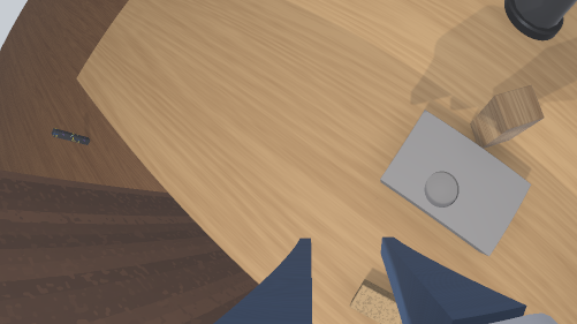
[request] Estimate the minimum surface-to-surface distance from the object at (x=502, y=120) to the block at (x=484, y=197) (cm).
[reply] 0.8
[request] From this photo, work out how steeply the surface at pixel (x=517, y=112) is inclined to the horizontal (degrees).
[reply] 0
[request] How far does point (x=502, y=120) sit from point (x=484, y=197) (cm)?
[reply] 8.7
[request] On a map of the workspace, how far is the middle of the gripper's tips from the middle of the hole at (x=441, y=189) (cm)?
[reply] 8.8
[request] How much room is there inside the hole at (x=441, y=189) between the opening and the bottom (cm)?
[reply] 0.8
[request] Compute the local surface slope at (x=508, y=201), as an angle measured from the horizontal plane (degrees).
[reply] 0
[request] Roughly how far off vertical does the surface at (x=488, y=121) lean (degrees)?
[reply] 0
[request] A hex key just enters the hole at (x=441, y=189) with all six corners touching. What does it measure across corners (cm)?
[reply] 3.7
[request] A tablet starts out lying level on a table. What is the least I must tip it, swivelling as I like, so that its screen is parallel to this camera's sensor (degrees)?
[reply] 20
